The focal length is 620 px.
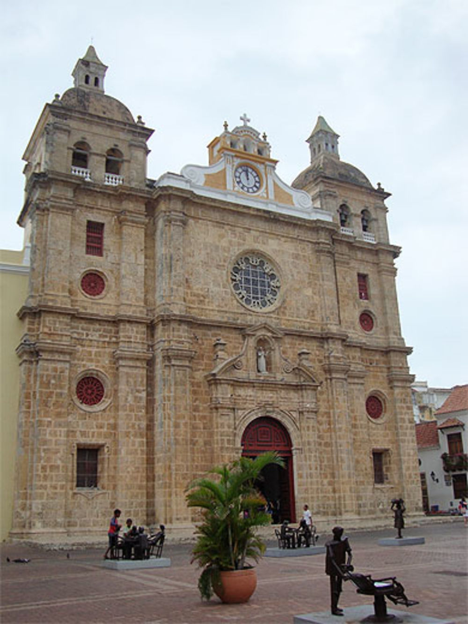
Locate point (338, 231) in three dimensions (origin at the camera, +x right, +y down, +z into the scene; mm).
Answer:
(5137, -3931, 30672)

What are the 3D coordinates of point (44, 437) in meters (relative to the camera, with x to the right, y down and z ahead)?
(-6.48, 4.28, 21.33)

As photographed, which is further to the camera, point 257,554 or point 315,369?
point 315,369

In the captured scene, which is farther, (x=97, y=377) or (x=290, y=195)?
(x=290, y=195)

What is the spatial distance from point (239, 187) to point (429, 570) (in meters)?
19.8

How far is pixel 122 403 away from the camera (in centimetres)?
2314

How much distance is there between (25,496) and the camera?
20953 millimetres

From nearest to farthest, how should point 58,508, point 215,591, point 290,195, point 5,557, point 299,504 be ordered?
point 215,591, point 5,557, point 58,508, point 299,504, point 290,195

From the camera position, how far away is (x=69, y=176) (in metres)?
24.5

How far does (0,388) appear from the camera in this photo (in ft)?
73.4

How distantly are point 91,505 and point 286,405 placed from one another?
8.74 m

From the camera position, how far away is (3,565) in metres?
16.2

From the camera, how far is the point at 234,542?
10.0 m

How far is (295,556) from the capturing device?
17078 mm

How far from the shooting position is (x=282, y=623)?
8.41 metres

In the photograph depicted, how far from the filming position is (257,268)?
92.3 feet

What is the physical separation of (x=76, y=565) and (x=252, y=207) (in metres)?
17.3

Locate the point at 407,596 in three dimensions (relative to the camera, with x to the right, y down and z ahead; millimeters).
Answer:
(2798, 4584, 10078)

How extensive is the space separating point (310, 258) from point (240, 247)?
388 cm

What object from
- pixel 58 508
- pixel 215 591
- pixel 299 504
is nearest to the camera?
pixel 215 591

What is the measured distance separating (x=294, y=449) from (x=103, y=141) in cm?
1531

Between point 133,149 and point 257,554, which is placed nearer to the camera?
point 257,554

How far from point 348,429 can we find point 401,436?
3896 millimetres
